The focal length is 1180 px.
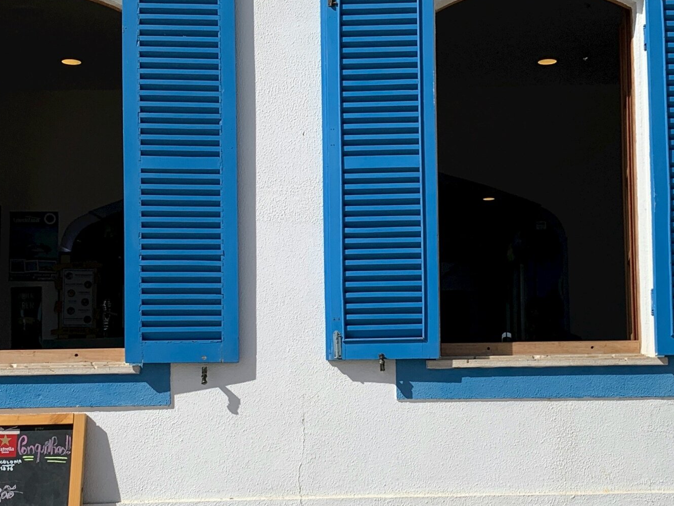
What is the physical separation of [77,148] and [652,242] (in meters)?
5.25

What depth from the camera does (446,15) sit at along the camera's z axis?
8002 millimetres

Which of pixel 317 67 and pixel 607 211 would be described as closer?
pixel 317 67

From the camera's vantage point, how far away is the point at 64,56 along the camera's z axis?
328 inches

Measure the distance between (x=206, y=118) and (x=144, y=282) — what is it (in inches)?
30.5

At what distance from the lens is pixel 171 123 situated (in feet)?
17.2

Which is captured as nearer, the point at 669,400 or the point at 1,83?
the point at 669,400

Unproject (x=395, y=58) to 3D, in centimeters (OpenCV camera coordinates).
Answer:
(26, -86, 529)

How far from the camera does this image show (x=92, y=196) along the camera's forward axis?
8.99 m

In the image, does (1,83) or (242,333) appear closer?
(242,333)

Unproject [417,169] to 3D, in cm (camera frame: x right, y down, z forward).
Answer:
(36, -37, 526)

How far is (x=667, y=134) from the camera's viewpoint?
17.4 feet

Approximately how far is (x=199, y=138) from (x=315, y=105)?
0.54 m

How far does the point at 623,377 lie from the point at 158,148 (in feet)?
7.48

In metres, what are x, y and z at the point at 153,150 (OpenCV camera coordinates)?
(-0.81, -0.45, 5.21)

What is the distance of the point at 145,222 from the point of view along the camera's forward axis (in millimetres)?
5175

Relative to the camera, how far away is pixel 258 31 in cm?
533

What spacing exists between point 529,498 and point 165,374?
167cm

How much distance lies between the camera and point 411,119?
5275 millimetres

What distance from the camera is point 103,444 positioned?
509 cm

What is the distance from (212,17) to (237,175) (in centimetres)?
71
